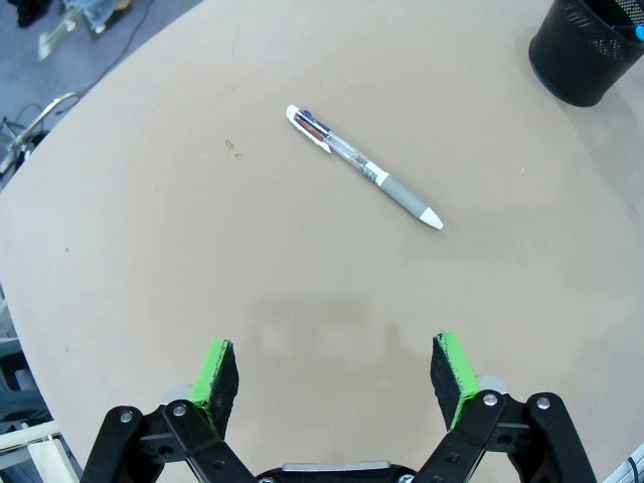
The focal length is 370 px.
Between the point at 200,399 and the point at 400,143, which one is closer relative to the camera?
the point at 200,399

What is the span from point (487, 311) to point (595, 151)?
0.162 m

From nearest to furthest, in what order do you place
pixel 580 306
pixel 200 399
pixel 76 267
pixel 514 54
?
pixel 200 399 → pixel 580 306 → pixel 514 54 → pixel 76 267

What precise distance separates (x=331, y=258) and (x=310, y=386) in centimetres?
9.1

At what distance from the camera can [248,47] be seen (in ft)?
0.912

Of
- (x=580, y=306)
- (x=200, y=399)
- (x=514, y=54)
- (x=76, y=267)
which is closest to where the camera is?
(x=200, y=399)

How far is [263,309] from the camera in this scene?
0.252 meters

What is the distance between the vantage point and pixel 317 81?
0.870 feet

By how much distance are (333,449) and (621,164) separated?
321mm

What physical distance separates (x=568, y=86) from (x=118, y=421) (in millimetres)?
336

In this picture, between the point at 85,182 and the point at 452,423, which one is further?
the point at 85,182

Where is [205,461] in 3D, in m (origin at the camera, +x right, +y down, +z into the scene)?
(-0.029, 0.053, 0.076)

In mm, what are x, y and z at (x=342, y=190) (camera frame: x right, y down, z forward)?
(15, -39, 253)

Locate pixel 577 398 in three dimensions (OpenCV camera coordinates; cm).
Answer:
(19.4, 11.5, 21.1)

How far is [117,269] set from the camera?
0.273 m

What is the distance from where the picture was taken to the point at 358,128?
25.6 cm

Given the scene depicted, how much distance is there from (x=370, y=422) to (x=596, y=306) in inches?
7.46

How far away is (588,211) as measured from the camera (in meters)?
0.225

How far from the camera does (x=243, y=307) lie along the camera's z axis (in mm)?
254

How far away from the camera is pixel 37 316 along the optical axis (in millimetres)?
283

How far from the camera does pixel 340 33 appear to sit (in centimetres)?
26.8

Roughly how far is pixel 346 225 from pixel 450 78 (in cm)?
14.3

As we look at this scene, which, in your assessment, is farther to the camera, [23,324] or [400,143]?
[23,324]
